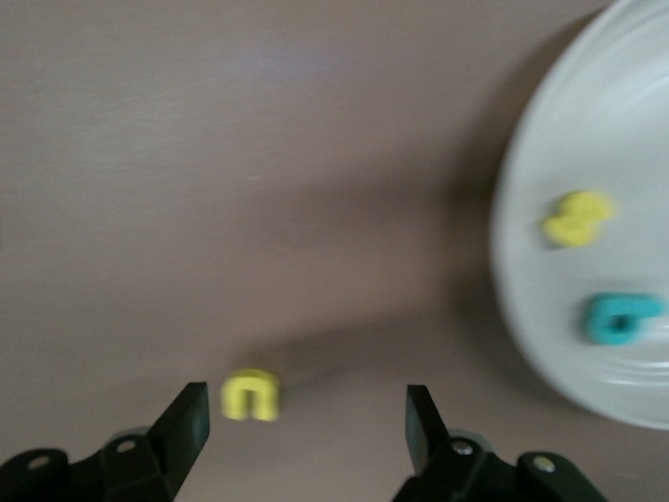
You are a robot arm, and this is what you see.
Query: Is the small yellow u-shaped letter at [251, 395] more remote from the camera than the spot at [623, 68]? Answer yes or no.
Result: Yes
Query: What depth does the camera see the teal b-shaped letter at [619, 318] at (cm)?
Result: 19 centimetres
Query: Tell me the distance from the camera to the yellow s-shaped letter at [577, 219]. Answer in cm.
Result: 17 centimetres
Query: At what distance from the camera does the spot at [92, 219] appear (cm)?
Result: 18 centimetres
Query: Depth of the spot at [303, 124] from the viewer (cm)?
Result: 17 centimetres
Query: Need depth of the spot at [283, 235] from the camera. Answer in cm.
Result: 18 centimetres
Query: If I drew a straight line from the yellow s-shaped letter at [577, 219] to the small yellow u-shaped letter at [251, 395], how long would it be (cm)?
Result: 17 centimetres
Query: How far do you reckon the teal b-shaped letter at [619, 318] is from the spot at [283, 235] (cm)?
Result: 16 centimetres
